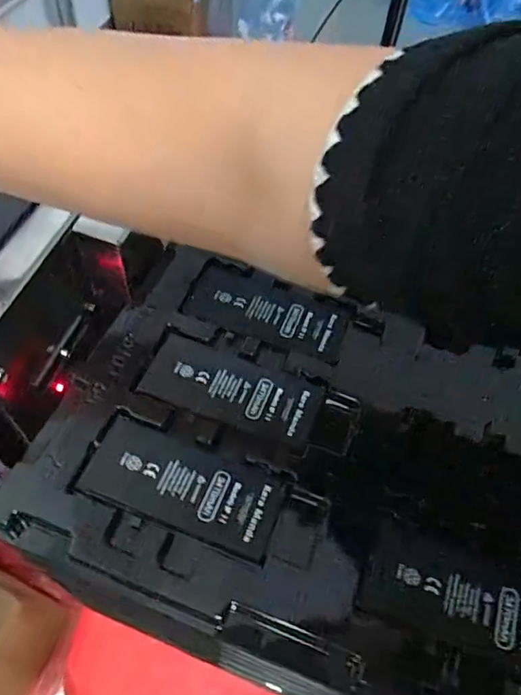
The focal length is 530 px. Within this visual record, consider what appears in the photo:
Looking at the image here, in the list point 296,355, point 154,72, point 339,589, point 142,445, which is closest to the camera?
point 154,72

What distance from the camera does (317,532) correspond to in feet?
0.861

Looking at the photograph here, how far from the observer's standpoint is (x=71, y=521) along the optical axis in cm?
25.2

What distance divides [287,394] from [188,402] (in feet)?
0.184

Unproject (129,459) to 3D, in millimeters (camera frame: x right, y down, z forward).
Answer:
(-68, 59, 273)

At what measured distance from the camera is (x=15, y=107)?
198 mm

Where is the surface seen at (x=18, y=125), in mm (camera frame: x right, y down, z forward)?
(-92, -84, 202)

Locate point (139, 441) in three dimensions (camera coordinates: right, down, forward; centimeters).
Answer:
(-6.5, 5.0, 28.0)

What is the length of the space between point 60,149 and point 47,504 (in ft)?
0.533

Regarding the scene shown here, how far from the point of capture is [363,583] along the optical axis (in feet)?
0.830

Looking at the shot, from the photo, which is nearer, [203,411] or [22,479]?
[22,479]

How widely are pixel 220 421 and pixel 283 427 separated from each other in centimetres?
3.5

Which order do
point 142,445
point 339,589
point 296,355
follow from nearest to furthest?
point 339,589, point 142,445, point 296,355

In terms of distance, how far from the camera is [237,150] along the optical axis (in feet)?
0.620

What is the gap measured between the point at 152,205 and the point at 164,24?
199.4 cm

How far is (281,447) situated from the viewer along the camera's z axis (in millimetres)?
284

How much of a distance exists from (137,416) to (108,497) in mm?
47

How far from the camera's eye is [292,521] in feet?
0.865

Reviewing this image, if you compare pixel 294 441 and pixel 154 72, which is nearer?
pixel 154 72

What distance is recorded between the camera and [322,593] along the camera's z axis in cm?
25.0

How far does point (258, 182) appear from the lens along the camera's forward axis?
195 millimetres
